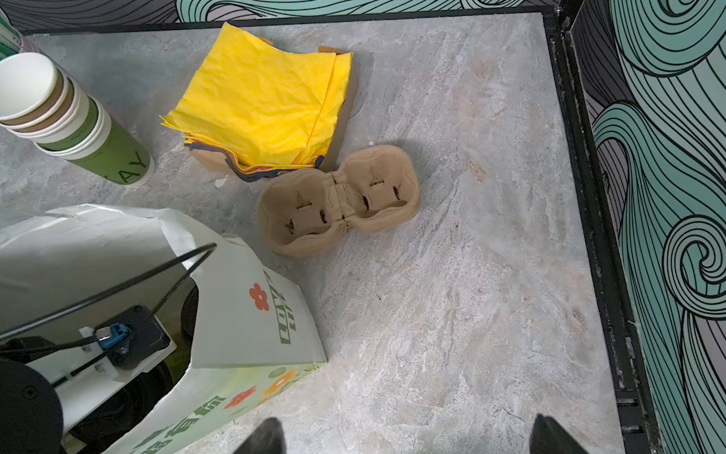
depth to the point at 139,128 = 61.3 cm
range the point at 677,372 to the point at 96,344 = 59.7 cm
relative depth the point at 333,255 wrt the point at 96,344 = 26.7 cm
